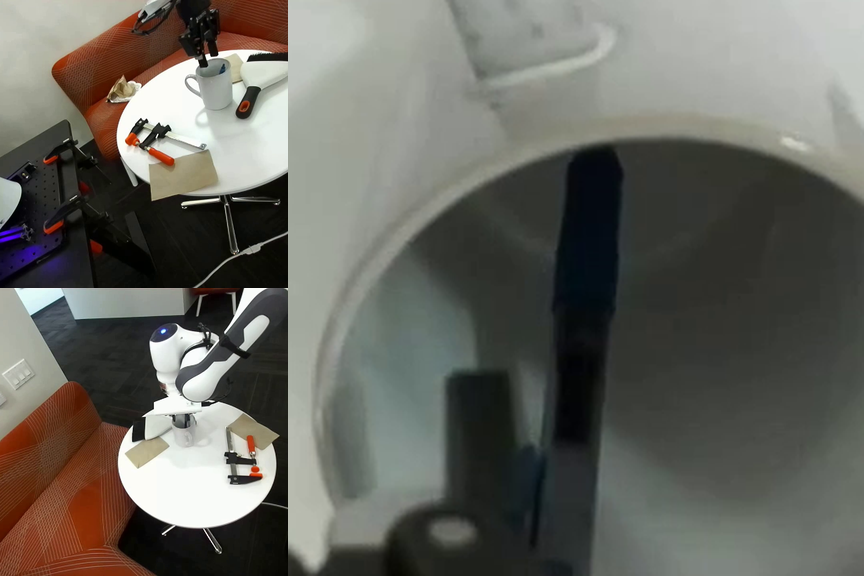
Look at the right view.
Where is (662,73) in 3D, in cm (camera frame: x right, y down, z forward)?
(1.1, -2.7, 18.0)

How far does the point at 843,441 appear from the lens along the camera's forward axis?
22.2 centimetres

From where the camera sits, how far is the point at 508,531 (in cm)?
12.7

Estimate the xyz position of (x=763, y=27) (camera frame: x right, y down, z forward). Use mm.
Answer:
(30, -43, 236)

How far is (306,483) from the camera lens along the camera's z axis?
0.34 meters

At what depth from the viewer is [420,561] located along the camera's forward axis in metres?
0.12

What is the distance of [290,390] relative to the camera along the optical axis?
1.069 feet

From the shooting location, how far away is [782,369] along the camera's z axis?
0.823ft

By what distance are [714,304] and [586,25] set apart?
0.11 m

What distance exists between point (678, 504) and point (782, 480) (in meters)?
0.02

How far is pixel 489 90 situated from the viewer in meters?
0.18

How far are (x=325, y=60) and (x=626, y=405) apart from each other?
9.5 centimetres

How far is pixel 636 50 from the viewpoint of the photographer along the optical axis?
7.42 inches

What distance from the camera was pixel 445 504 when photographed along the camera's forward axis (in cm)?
12.9

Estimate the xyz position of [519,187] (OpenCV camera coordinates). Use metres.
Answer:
(-0.012, -0.021, 0.300)

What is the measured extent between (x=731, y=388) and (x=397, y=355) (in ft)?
0.24

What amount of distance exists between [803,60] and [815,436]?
0.06m
